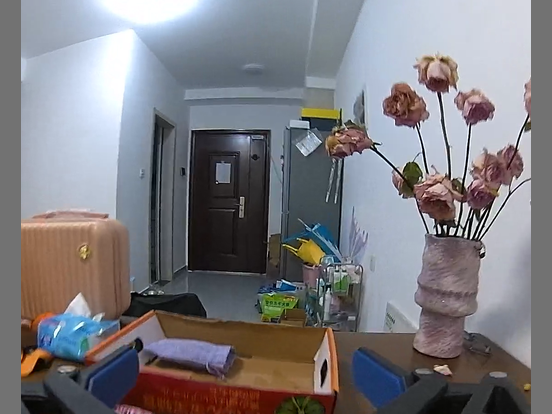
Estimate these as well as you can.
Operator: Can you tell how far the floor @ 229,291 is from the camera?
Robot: Around 3.91 m.
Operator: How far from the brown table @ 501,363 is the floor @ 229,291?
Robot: Around 3.61 m.
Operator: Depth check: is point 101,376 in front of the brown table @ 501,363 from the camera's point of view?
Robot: Yes.
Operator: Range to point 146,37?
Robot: Around 2.97 m.
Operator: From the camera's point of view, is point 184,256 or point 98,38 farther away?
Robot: Point 184,256.
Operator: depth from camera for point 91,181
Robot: Around 2.71 m.
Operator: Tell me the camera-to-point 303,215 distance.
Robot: Around 3.17 m.
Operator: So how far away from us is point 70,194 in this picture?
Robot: Around 2.70 m.
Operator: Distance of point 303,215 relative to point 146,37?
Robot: Around 2.39 m.
